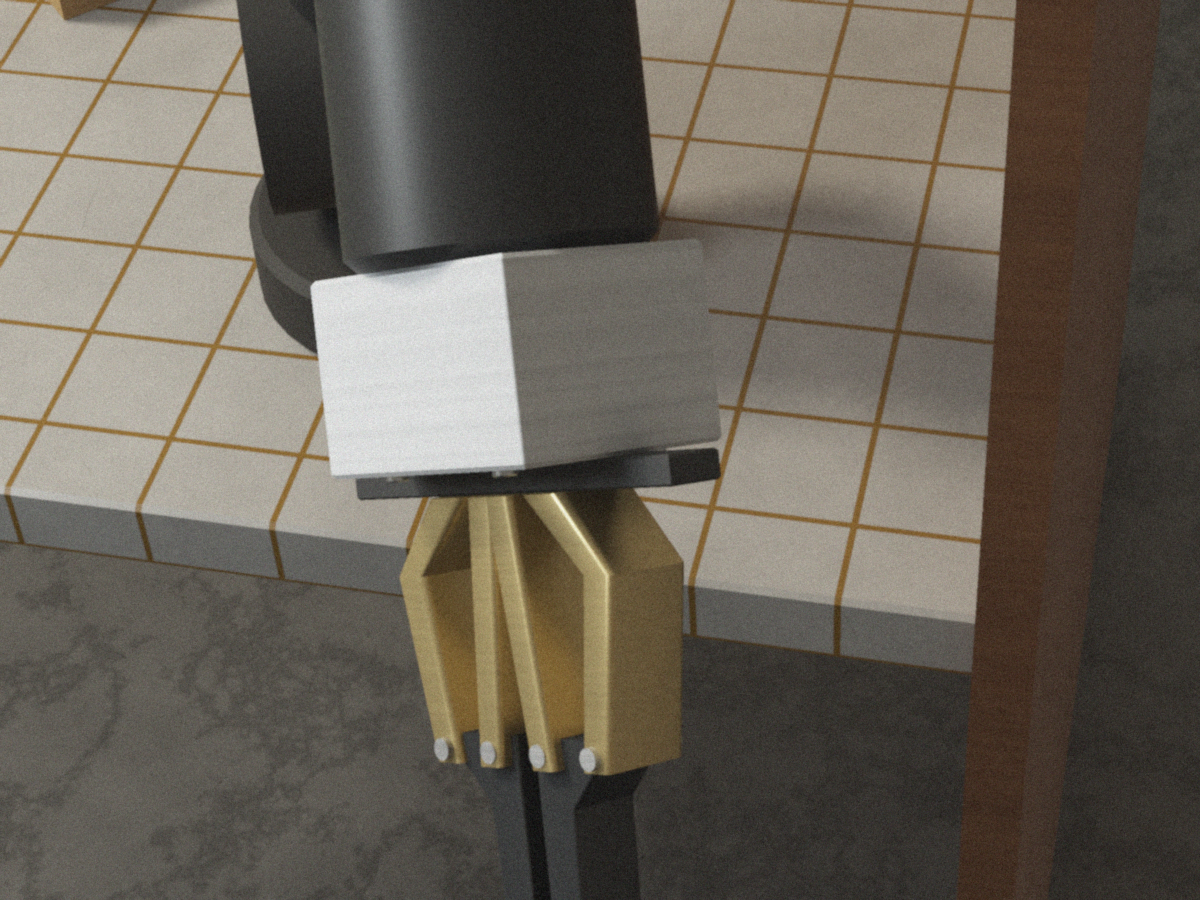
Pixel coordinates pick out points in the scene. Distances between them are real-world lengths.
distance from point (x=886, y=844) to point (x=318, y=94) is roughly one hundred twelve centimetres
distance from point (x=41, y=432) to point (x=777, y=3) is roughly thirty-six centimetres
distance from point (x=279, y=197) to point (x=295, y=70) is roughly five centimetres
